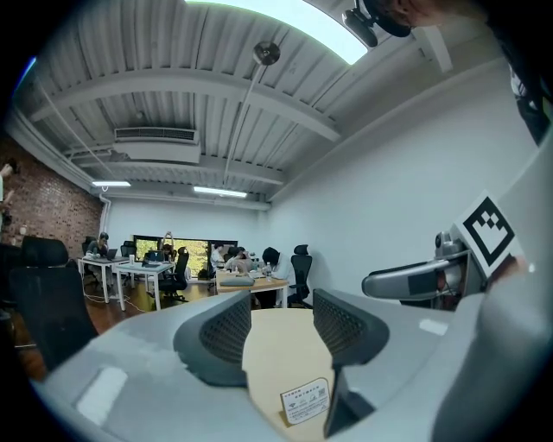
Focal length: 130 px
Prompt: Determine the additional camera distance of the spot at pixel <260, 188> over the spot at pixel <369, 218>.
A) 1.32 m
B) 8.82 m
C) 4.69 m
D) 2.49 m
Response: D

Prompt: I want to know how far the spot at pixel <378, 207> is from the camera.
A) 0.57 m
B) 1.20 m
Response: B

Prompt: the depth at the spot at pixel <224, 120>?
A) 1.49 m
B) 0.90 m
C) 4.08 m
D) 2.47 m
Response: A

